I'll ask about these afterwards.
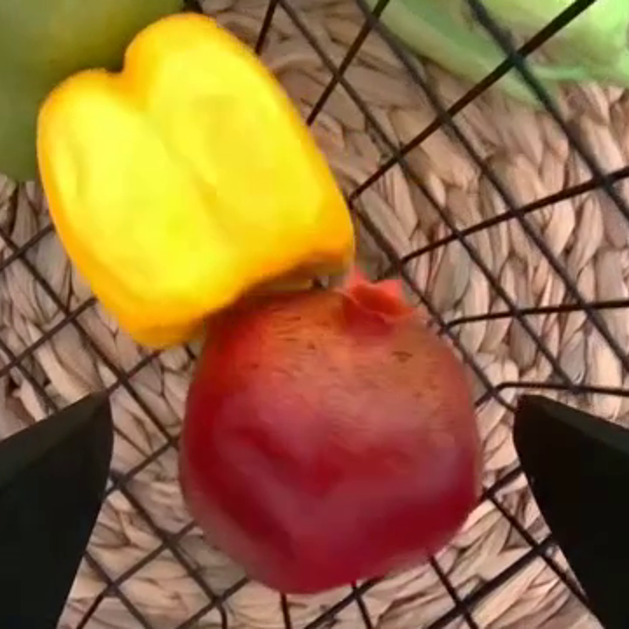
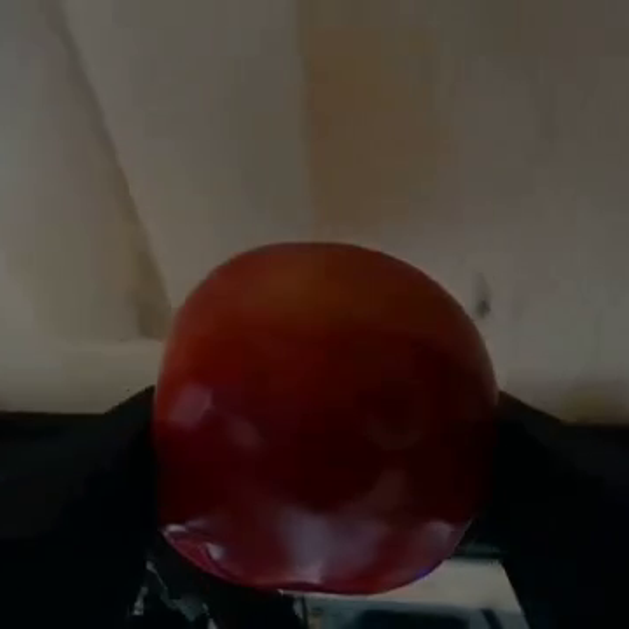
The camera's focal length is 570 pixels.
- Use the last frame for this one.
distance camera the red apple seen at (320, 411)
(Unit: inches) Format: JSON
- {"answer_in": 3.0}
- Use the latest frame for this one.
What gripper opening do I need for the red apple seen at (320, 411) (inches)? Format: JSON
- {"answer_in": 2.0}
